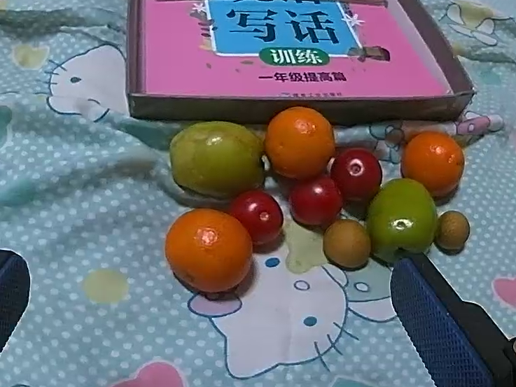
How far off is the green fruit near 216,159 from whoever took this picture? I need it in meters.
About 0.212 m from the camera.
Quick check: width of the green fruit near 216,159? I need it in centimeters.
Maybe 4.6 cm.
